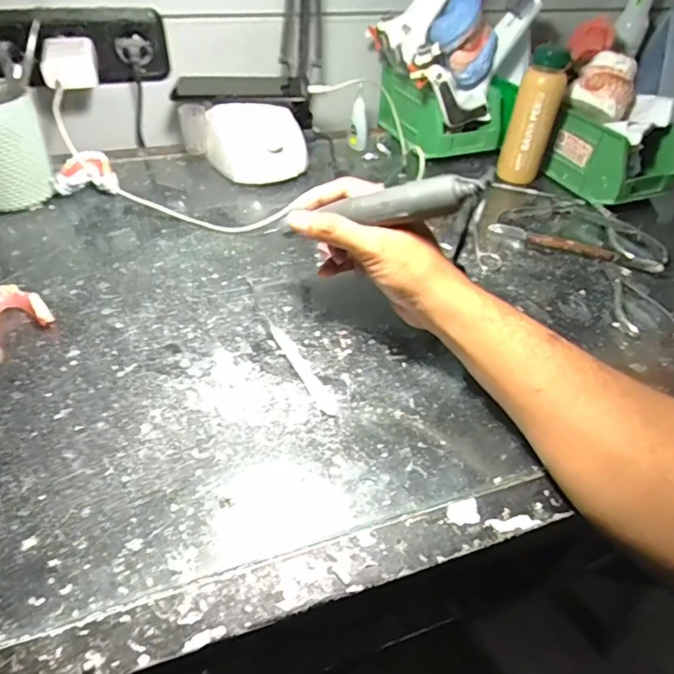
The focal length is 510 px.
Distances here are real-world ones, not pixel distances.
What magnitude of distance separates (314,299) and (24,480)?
0.860ft

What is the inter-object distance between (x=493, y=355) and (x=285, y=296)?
0.670 ft

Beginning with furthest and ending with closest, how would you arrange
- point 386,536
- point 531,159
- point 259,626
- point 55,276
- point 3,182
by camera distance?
1. point 531,159
2. point 3,182
3. point 55,276
4. point 386,536
5. point 259,626

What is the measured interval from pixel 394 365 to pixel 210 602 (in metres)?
0.21

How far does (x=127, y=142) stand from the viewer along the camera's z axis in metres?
0.70

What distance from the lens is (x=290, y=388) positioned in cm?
38.3

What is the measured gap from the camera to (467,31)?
2.019 ft

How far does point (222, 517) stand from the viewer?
0.31m

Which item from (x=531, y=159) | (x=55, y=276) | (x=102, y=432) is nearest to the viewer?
(x=102, y=432)

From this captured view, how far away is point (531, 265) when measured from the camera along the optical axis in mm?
525

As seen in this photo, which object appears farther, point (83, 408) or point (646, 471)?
point (83, 408)

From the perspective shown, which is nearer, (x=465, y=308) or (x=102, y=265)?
(x=465, y=308)

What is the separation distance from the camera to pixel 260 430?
355mm

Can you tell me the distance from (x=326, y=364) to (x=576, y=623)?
887 millimetres

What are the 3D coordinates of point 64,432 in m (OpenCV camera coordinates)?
(-0.185, 0.065, 0.345)

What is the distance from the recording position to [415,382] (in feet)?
1.30

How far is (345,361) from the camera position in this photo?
408 mm

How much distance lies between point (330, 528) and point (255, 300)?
22.2cm

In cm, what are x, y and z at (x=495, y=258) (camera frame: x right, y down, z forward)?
(16.3, -8.1, 52.3)

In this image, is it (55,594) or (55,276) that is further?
(55,276)

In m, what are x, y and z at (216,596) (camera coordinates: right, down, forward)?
(-0.066, 0.141, 0.277)

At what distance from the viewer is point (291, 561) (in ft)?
0.96

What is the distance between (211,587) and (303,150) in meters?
0.51
